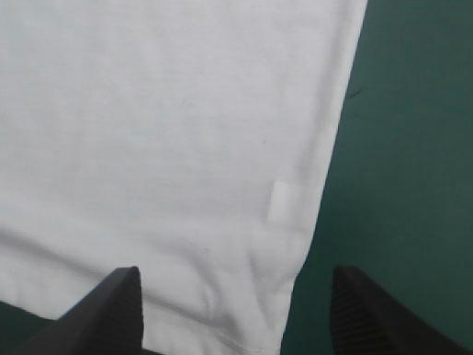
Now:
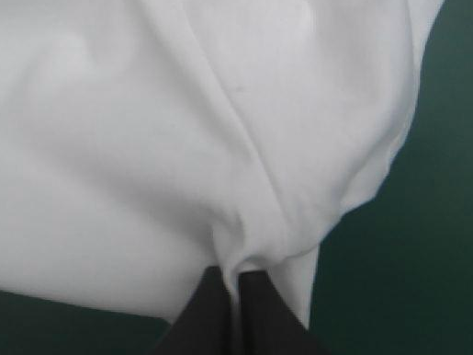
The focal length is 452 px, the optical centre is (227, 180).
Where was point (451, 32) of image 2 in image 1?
[457, 4]
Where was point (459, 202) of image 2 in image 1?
[469, 131]
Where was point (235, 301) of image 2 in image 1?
on the gripper
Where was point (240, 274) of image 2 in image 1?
on the gripper
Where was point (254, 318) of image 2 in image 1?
on the gripper
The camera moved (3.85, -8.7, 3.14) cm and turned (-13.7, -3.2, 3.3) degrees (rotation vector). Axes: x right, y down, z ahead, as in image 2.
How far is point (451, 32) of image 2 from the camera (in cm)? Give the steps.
Same point in image 1: (457, 4)
Lens distortion: small
Without the rotation = (457, 4) rotated by (13.7, 3.2, -3.3) degrees = (510, -162)
Shift in y = -162 - 32 = -194 px
Pixels from centre = -162 - 180 = -342 px
Depth = (focal length × move down - pixels from centre × move ahead) / shift = (452 × (-8.7) - (-342) × 3.14) / (-194) = (-3932.4 - (-1073.88)) / (-194) = -2858.52 / (-194) = 14.7 cm
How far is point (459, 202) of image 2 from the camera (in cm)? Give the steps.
Same point in image 1: (469, 131)
Lens distortion: small
Without the rotation = (469, 131) rotated by (13.7, 3.2, -3.3) degrees = (512, -4)
Shift in y = -4 - 202 = -206 px
Pixels from centre = -4 - 180 = -184 px
Depth = (focal length × move down - pixels from centre × move ahead) / shift = (452 × (-8.7) - (-184) × 3.14) / (-206) = (-3932.4 - (-577.76)) / (-206) = -3354.64 / (-206) = 16.3 cm
